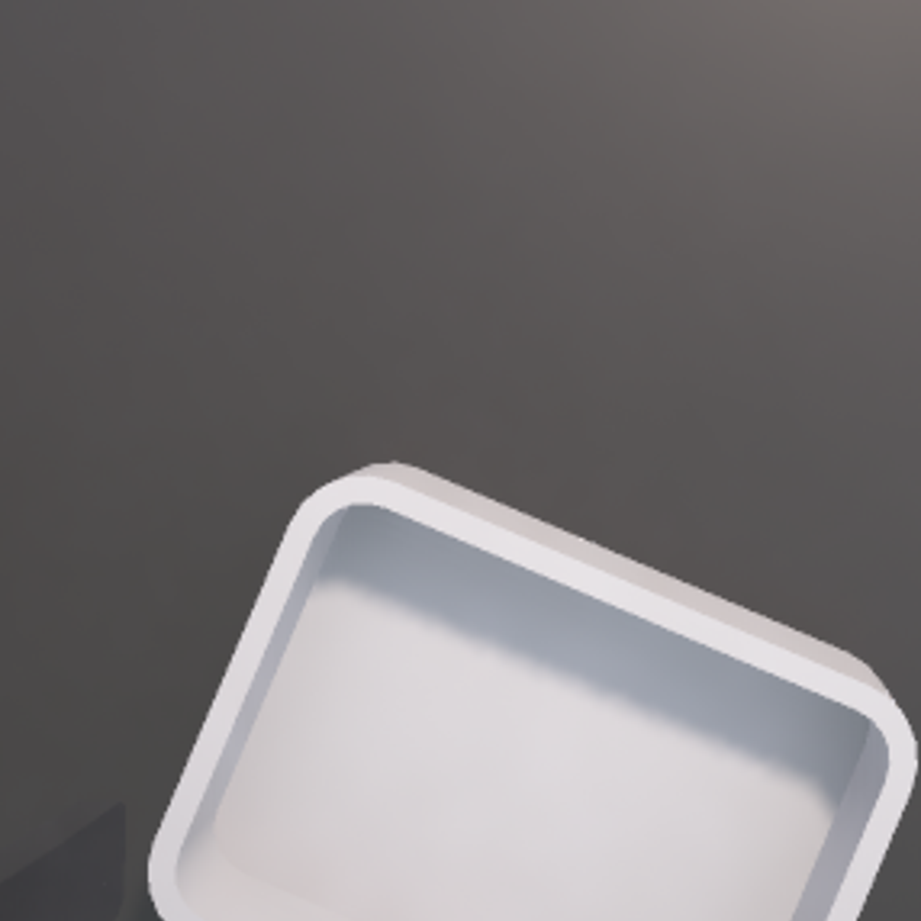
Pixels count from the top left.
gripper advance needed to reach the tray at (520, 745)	10.5 cm.
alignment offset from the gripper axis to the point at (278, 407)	5.7 cm left, 4.4 cm up.
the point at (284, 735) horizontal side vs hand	Left.
